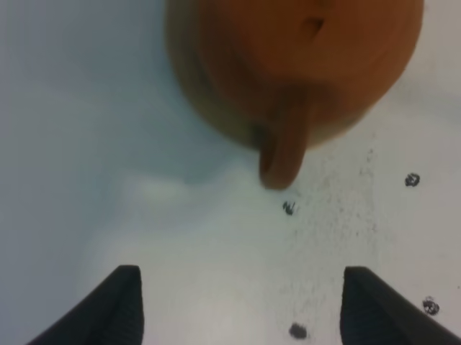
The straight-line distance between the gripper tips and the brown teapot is 7.5 centimetres.
